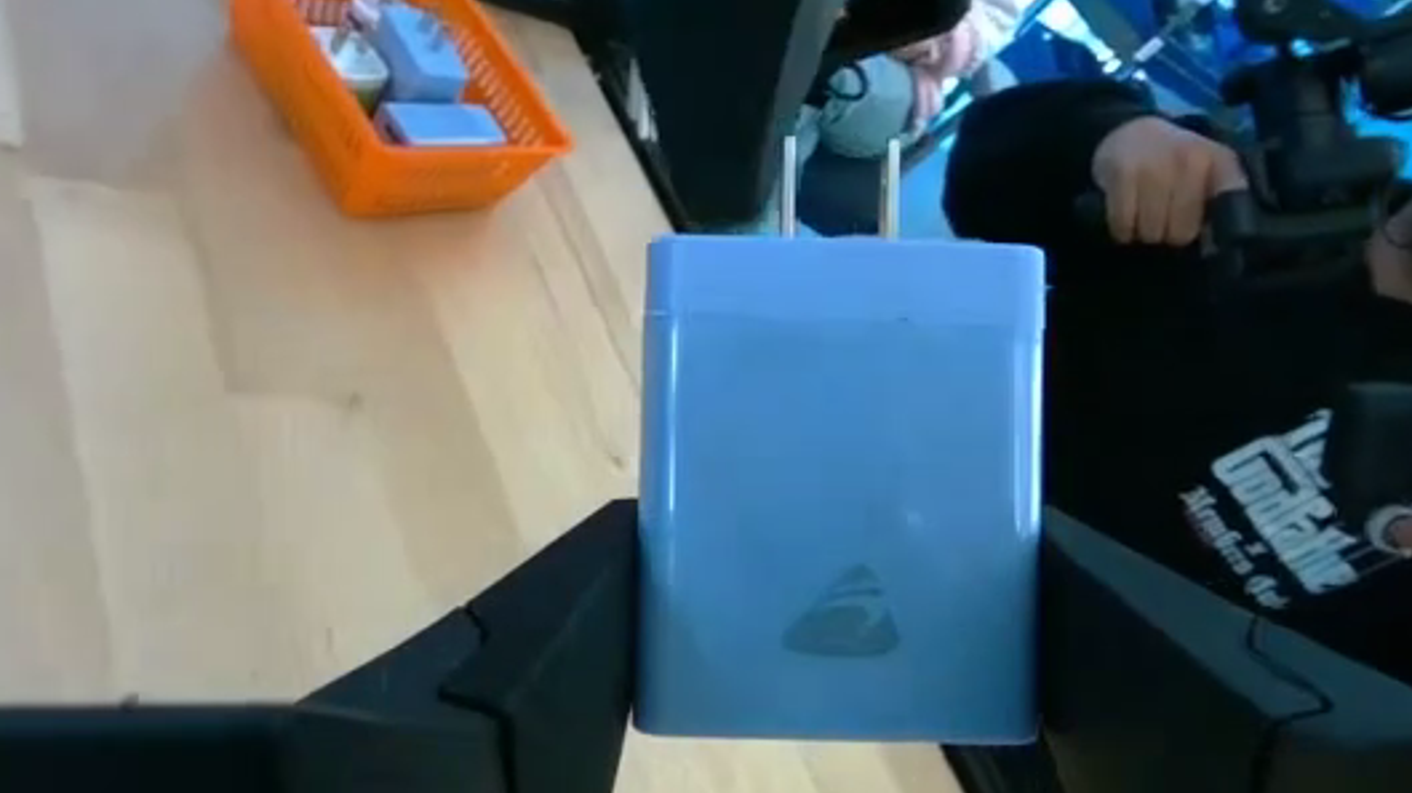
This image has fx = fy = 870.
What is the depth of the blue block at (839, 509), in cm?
9.4
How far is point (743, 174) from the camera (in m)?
0.124
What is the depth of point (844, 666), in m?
0.093
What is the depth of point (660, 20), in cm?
14.6
